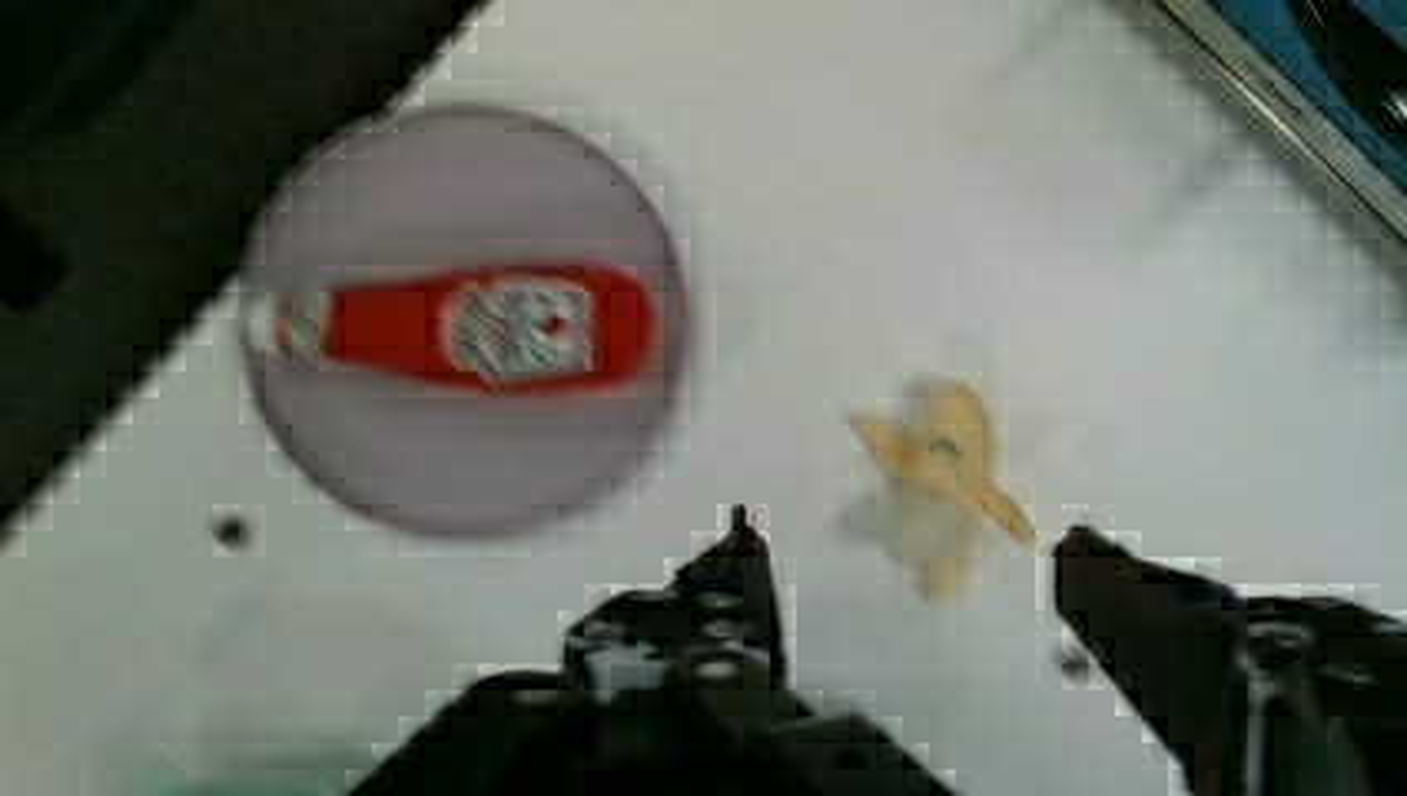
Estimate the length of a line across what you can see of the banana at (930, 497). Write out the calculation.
Real size ≈ 10.0 cm
Edges: (887, 415), (968, 568)
Apparent size = sqrt((968 - 887)^2 + (568 - 415)^2) = 173 px
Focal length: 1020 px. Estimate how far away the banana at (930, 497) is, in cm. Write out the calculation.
Depth = focal length * real size / apparent size = 1020 * 10.0 / 173 = 59.0 cm
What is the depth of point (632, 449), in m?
0.58
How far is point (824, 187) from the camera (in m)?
0.58
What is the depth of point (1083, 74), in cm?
58.9
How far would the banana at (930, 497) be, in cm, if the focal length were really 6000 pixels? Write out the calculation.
Depth = focal length * real size / apparent size = 6000 * 10.0 / 173 = 346.8 cm
